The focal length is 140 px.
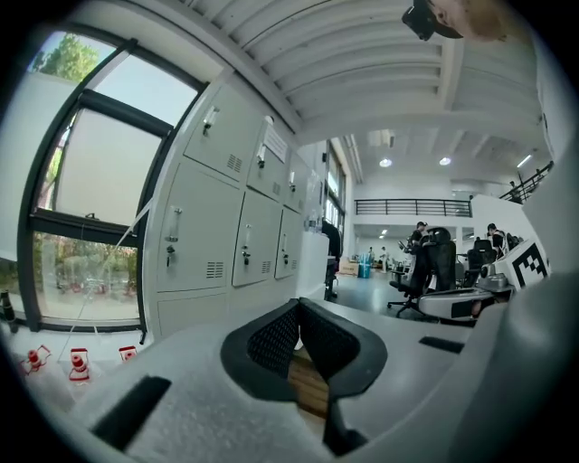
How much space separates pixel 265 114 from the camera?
123.5 centimetres

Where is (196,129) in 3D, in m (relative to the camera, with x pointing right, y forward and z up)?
(-0.352, 0.371, 0.374)

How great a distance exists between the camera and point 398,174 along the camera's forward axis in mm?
4964

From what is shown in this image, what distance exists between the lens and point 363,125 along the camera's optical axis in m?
1.288

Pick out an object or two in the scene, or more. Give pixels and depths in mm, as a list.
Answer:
- locker (227,209): 521 mm

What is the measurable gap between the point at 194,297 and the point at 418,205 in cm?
719.1

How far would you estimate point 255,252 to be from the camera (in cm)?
65.1

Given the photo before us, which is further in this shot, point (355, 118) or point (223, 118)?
point (355, 118)

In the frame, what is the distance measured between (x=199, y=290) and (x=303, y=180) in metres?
0.987

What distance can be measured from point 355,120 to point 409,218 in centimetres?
539.4

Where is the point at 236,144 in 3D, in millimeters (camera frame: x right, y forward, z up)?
(-251, 526, 391)

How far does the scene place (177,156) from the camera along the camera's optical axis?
1.109 feet

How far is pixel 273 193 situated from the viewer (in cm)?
75.5

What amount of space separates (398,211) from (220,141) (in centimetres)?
646.4

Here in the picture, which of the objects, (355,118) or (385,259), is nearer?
(355,118)

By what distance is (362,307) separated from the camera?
180.4 cm

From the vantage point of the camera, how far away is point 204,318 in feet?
1.381

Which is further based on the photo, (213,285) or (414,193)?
(414,193)
